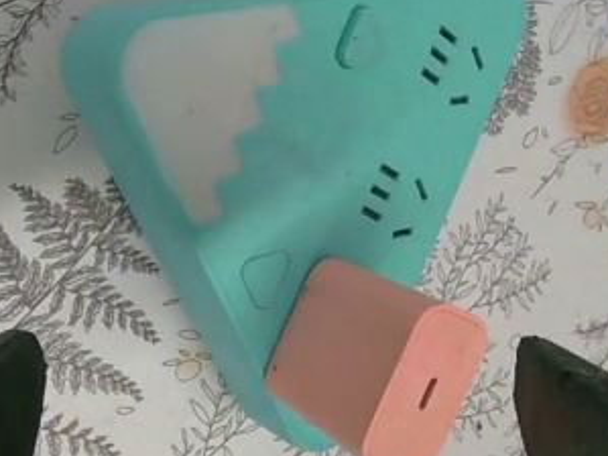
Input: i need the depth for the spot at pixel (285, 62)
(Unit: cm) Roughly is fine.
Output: 19 centimetres.
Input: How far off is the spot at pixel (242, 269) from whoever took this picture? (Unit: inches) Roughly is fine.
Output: 8 inches.
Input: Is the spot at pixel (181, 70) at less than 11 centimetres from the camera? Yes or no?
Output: No.
